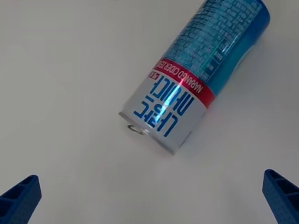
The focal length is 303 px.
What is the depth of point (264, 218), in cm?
20.4
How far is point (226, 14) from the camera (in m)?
0.218
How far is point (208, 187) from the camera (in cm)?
22.5
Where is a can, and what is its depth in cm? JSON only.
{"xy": [197, 68], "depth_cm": 21.1}
